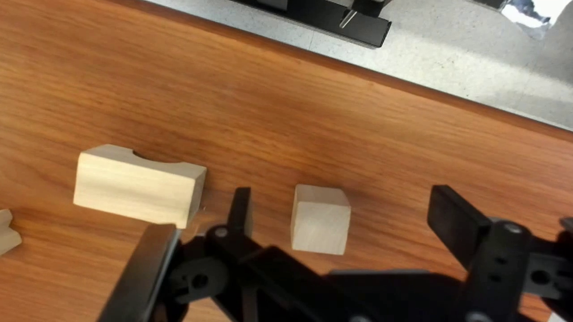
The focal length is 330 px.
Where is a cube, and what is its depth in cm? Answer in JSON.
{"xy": [319, 226], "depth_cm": 18.1}
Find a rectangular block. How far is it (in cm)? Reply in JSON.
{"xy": [132, 187], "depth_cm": 18.2}
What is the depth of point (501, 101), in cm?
97.4
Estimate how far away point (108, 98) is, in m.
0.194
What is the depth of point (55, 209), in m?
0.211
